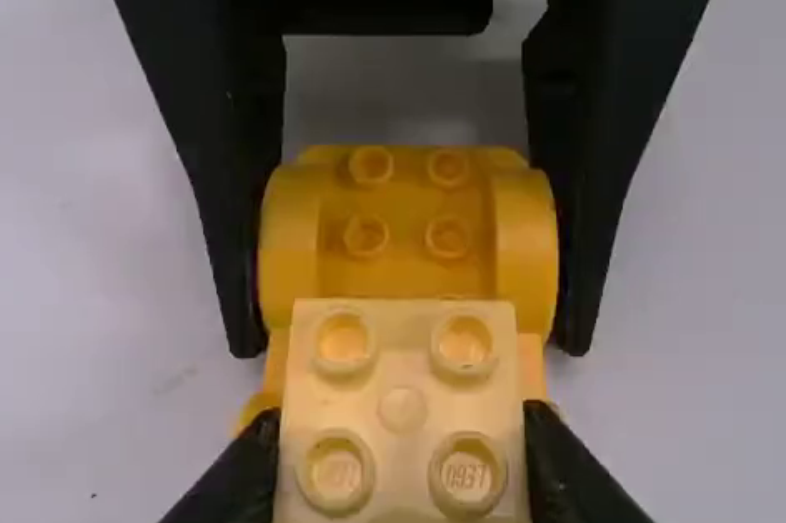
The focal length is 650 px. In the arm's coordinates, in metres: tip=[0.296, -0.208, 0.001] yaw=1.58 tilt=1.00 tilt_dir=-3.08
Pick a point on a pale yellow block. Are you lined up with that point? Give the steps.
Pale yellow block: at (402, 418)
Going straight down, the gripper lands at: (403, 440)
Offset right in the picture ~ 0.001 m
Offset up in the picture ~ 0.000 m
Picture right, in the arm's axes = (cos(yaw), sin(yaw)) = (cos(1.58), sin(1.58)) = (-0.009, 1.000)
Picture up, in the arm's axes = (-sin(yaw), cos(yaw)) = (-1.000, -0.009)
Move = offset right * picture right + offset up * picture up = 0.001 * (-0.009, 1.000) + 0.000 * (-1.000, -0.009) = (0.000, 0.001) m
Goal = tip + move = (0.296, -0.208) + (0.000, 0.001) = (0.296, -0.207) m
Distance to move = sqrt(0.000**2 + 0.001**2) = 0.001 m
Lined up (within 0.02 m)? 0.001 < 0.02, so yes
